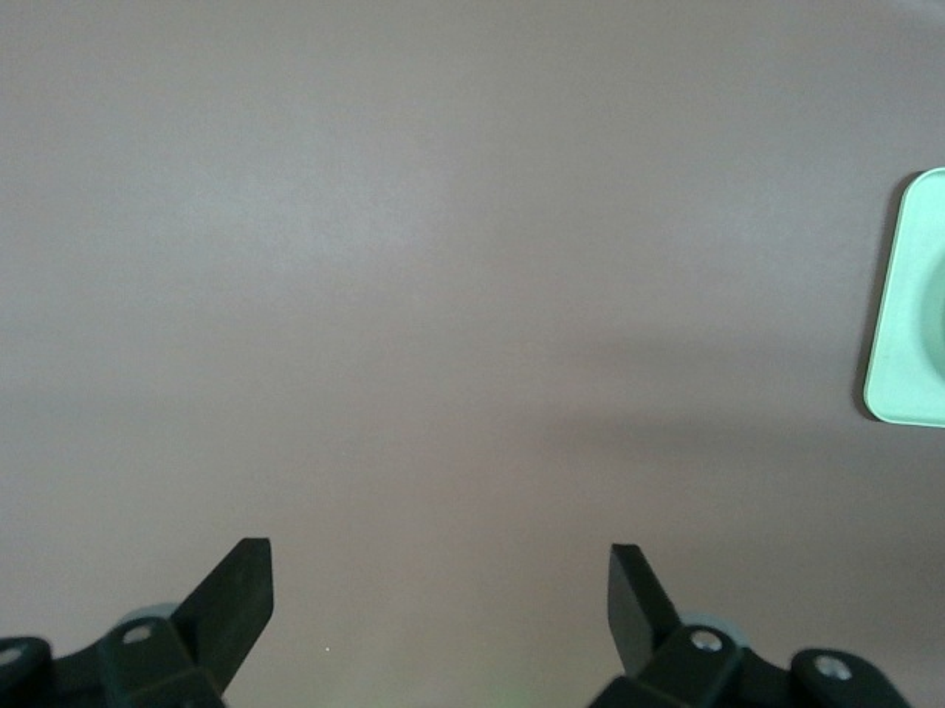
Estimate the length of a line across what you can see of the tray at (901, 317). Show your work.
True span ~ 24.8 cm
Edge pixels: (903, 191), (903, 424)
Apparent span = 424 - 191 = 233 px
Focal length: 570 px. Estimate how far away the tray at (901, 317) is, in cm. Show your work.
Distance from the camera = focal length * true span / apparent span = 570 * 24.8 / 233 = 60.7 cm
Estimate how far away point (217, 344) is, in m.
0.63
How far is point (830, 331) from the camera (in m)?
0.61
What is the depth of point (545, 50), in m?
0.58
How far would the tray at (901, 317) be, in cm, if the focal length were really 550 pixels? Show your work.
Distance from the camera = focal length * true span / apparent span = 550 * 24.8 / 233 = 58.5 cm
